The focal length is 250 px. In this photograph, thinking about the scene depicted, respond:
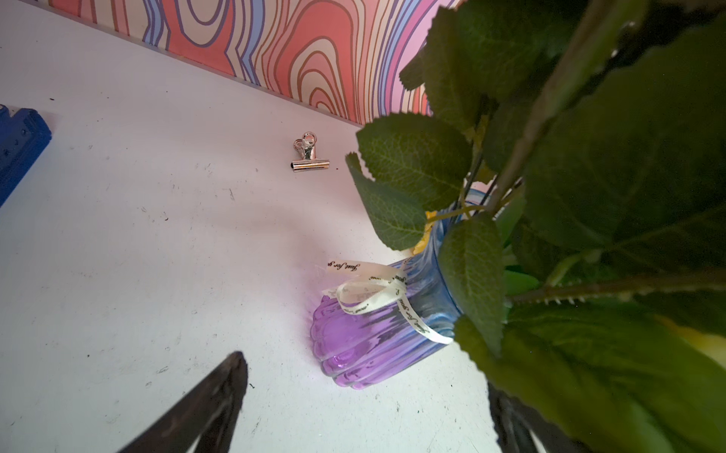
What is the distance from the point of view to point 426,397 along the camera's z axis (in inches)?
12.91

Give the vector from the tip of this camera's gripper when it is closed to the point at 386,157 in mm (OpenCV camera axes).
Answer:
(9, -74, 2)

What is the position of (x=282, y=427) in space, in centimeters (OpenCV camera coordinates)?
(-7.7, 18.3, 24.1)

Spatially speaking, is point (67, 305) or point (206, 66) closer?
point (67, 305)

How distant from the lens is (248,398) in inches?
9.44

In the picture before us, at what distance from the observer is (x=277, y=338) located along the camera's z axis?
0.275m

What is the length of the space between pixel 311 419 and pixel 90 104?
41.2 cm

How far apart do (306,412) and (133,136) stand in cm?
35.1

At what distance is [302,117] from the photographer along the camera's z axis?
0.461 m

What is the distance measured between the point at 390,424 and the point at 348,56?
529 mm

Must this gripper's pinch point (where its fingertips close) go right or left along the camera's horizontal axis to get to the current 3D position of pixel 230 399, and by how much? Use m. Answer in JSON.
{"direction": "left", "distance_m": 0.045}

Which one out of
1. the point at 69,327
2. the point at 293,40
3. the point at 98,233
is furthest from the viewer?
the point at 293,40

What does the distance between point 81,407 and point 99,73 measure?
34.9 cm

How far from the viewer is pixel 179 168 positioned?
0.309 metres

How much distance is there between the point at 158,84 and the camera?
0.348 metres

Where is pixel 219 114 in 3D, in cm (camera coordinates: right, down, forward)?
(-21.3, -14.9, 37.4)

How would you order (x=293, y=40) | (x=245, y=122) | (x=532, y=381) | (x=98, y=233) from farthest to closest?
(x=293, y=40) > (x=245, y=122) > (x=98, y=233) > (x=532, y=381)

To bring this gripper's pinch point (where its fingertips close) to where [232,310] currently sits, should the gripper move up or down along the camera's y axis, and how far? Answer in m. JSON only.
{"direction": "down", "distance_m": 0.036}

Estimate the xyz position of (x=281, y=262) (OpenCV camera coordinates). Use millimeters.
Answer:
(-102, 46, 317)

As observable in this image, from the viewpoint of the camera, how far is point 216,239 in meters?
0.292

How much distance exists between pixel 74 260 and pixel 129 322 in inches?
2.81

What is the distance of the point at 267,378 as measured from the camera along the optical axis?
9.98 inches

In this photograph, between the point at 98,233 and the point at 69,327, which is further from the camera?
the point at 98,233

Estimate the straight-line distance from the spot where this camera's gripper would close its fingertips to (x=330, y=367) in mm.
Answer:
206

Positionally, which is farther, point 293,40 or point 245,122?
point 293,40

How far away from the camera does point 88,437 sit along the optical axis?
0.604ft

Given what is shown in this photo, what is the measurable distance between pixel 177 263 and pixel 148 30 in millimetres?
350
